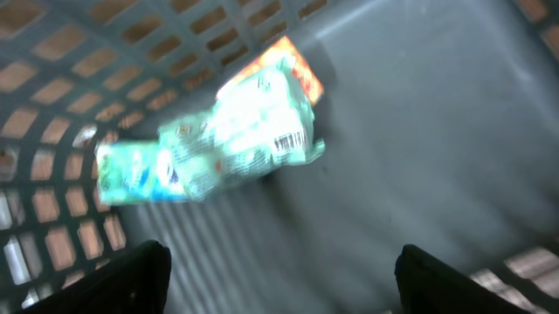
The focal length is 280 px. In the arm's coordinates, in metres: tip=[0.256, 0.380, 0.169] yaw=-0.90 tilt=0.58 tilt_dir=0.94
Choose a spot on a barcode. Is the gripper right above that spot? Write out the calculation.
Barcode: at (290, 142)
Going straight down, the gripper lands at: (308, 215)
Gap right in the image ≈ -0.011 m
Gap up in the image ≈ 0.056 m
Image right, in the arm's axes = (cos(yaw), sin(yaw)) = (cos(-0.90), sin(-0.90)) = (0.622, -0.783)
Image up, in the arm's axes = (-sin(yaw), cos(yaw)) = (0.783, 0.622)
Move = gap right * image right + gap up * image up = -0.011 * (0.622, -0.783) + 0.056 * (0.783, 0.622) = (0.037, 0.043) m
Target = tip + move = (0.256, 0.380) + (0.037, 0.043) = (0.293, 0.423) m
Length of the move = sqrt(0.037^2 + 0.043^2) = 0.057 m
Lined up (within 0.02 m)? 0.057 >= 0.02, so no
